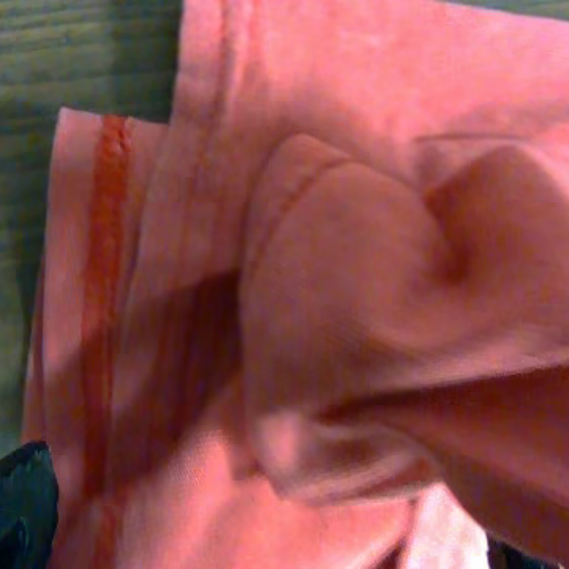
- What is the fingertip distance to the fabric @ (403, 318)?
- 3.9 centimetres
